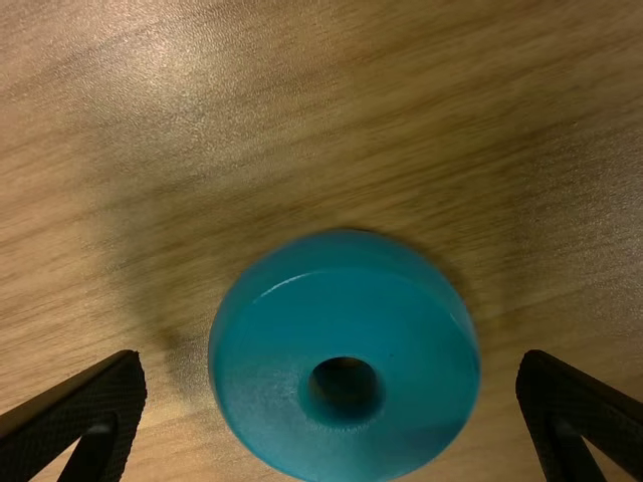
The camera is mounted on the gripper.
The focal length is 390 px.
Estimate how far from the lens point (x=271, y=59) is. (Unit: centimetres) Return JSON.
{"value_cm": 8}

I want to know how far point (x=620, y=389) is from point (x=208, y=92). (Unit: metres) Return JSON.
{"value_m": 0.13}

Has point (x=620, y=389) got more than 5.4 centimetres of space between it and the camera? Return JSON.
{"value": true}

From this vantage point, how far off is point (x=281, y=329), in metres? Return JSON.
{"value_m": 0.08}

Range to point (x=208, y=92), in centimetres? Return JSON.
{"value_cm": 8}

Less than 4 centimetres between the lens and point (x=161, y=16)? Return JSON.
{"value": false}

